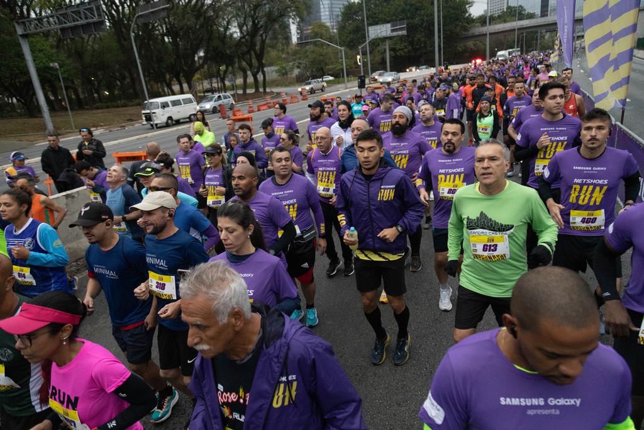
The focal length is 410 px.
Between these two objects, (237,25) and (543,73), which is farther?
(237,25)

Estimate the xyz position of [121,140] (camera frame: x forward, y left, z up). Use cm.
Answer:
(2444, 1206, 445)

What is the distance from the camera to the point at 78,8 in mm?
21297

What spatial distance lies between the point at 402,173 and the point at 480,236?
0.99m

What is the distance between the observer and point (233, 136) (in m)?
8.29

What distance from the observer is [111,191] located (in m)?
5.42

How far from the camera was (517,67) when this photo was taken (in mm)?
32438

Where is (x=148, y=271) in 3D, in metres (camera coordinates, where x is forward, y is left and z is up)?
(3.50, 1.49, -0.49)

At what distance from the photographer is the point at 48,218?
5910mm

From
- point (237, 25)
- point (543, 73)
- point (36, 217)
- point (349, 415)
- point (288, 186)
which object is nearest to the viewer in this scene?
point (349, 415)

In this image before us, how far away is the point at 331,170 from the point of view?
5.99 meters

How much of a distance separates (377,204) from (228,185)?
2.85 m

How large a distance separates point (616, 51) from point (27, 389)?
684 cm

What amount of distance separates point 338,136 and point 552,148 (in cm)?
373

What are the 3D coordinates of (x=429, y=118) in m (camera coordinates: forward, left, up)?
(6.99, -1.84, 1.66)

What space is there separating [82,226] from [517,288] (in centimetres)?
319

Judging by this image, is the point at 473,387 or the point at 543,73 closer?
the point at 473,387

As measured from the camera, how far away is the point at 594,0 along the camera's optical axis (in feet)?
17.5

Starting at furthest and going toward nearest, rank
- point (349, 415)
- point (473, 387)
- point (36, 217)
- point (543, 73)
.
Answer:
point (543, 73) > point (36, 217) > point (349, 415) > point (473, 387)

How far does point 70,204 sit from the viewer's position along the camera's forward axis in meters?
7.49

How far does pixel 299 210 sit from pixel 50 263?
2541 millimetres

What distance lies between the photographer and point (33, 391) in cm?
255

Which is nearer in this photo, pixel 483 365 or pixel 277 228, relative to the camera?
pixel 483 365
